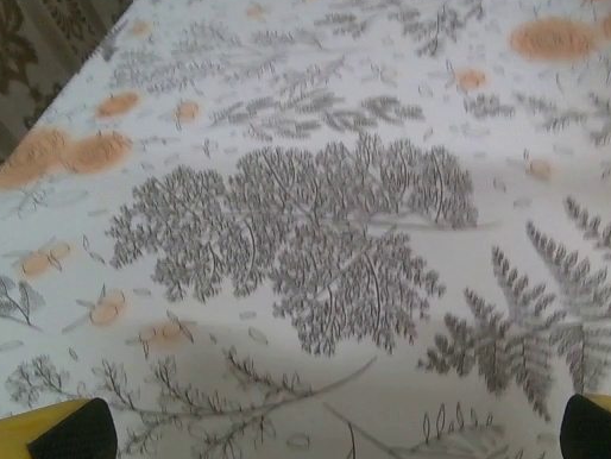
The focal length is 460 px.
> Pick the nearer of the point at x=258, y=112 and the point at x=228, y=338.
point at x=228, y=338
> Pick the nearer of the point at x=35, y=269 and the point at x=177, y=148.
point at x=35, y=269
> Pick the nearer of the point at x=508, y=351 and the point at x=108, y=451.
point at x=108, y=451
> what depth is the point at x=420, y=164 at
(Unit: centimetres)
19.9
